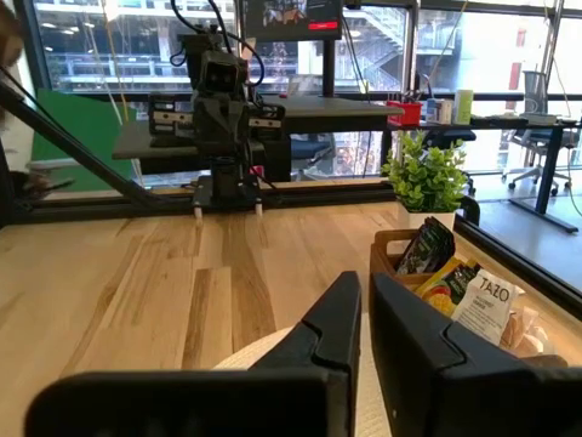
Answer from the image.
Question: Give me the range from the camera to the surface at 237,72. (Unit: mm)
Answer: 552 millimeters

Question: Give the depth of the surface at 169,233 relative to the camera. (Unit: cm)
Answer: 65 centimeters

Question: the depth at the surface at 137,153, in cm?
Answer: 100 centimeters

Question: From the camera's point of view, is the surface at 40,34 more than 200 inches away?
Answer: no

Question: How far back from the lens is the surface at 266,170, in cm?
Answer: 107 centimeters

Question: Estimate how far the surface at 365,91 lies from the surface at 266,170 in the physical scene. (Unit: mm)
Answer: 2409 millimeters

